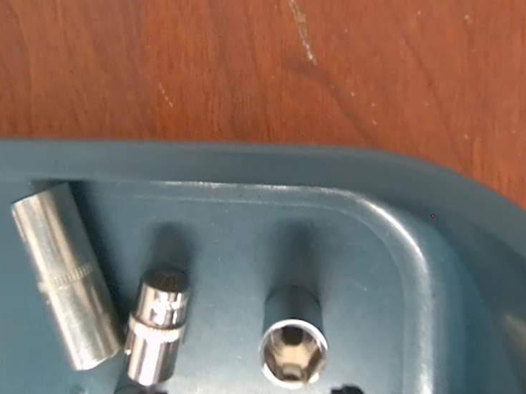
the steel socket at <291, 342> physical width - 0.7 inches
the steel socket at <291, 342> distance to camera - 5.2 inches
